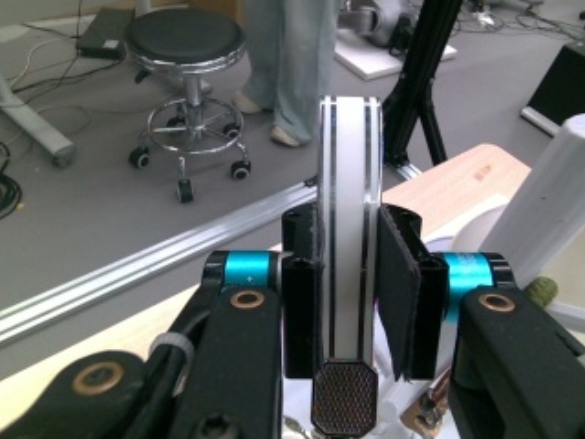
(1) Give me the range from the camera to the point at 30,379. Tell me briefly.
Solution: Estimated at 30 centimetres.
(2) Find the distance between the white post located at 580,192 and the point at 85,150. Tell me briefly.
Solution: Around 148 centimetres.
(3) Depth of the white post located at 580,192 from the viewer? Tell me briefly.
Solution: Roughly 10 centimetres.
(4) Range to the point at 145,26? Answer in a sentence.
Solution: I'd estimate 103 centimetres.
